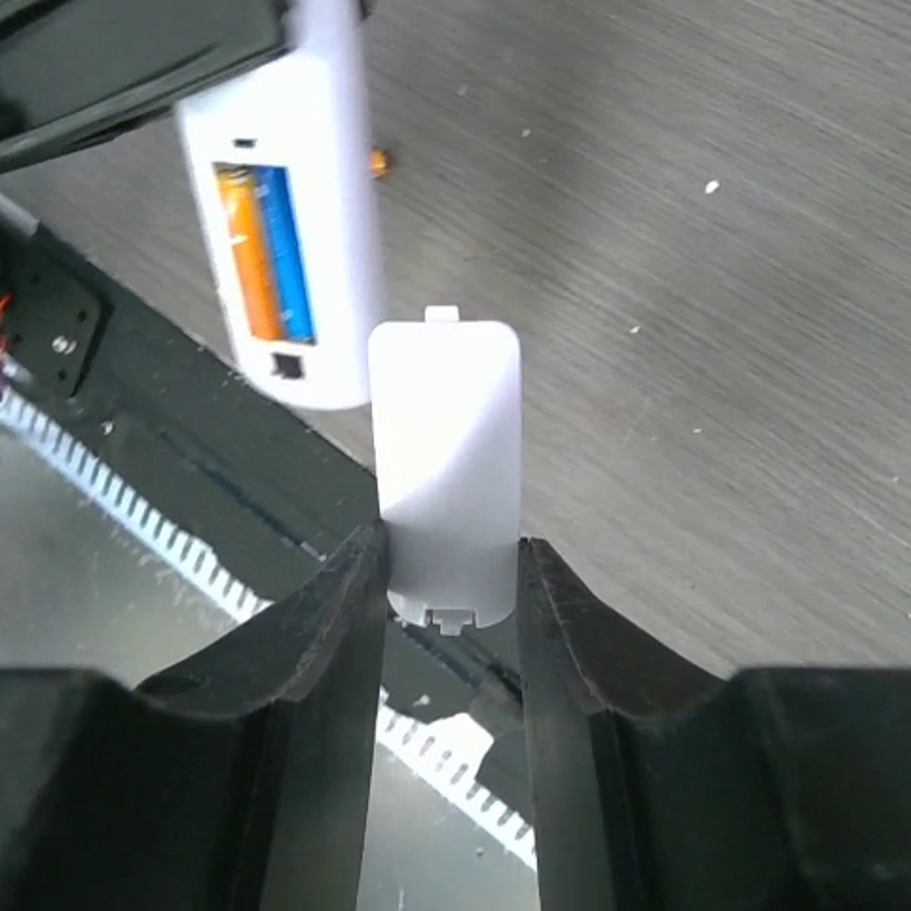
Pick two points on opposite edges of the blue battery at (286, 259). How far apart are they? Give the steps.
Real size ≈ 4.1 cm
Edge pixels: (270, 167), (300, 340)
Size in the image = √((300 − 270)² + (340 − 167)²) = 176 px
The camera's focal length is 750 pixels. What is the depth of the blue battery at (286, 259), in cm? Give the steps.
Distance from the camera = focal length × real size ÷ size in the image = 750 × 4.1 ÷ 176 = 17.5 cm
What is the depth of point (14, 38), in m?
0.152
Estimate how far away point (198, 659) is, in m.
0.081
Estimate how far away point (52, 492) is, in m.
0.460
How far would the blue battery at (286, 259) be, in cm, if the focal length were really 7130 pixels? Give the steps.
Distance from the camera = focal length × real size ÷ size in the image = 7130 × 4.1 ÷ 176 = 166.1 cm
